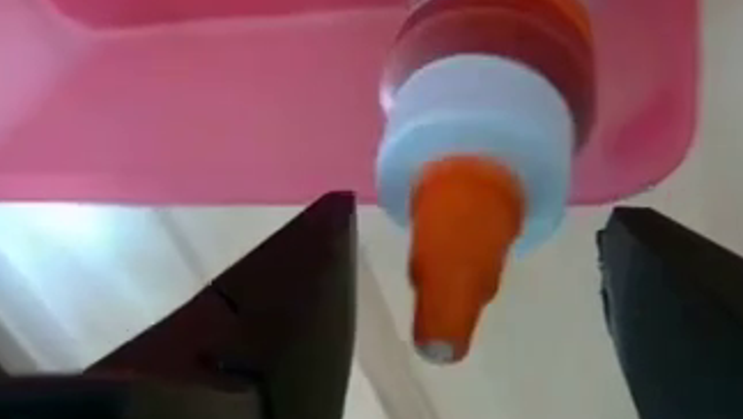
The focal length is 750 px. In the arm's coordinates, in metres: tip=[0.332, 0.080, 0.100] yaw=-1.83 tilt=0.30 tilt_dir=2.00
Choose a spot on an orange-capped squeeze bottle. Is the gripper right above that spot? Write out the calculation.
Orange-capped squeeze bottle: pixel (481, 72)
Where the gripper would land: (488, 229)
Gap right in the picture ~ -0.002 m
Gap up in the picture ~ 0.024 m
Picture right, in the arm's axes = (cos(yaw), sin(yaw)) = (cos(-1.83), sin(-1.83)) = (-0.256, -0.967)
Picture up, in the arm's axes = (-sin(yaw), cos(yaw)) = (0.967, -0.256)
Move = gap right * picture right + gap up * picture up = -0.002 * (-0.256, -0.967) + 0.024 * (0.967, -0.256) = (0.024, -0.004) m
Target = tip + move = (0.332, 0.080) + (0.024, -0.004) = (0.356, 0.076) m
Length of the move = sqrt(0.024**2 + (-0.004)**2) = 0.024 m
Lined up (within 0.02 m)? 0.024 >= 0.02, so no
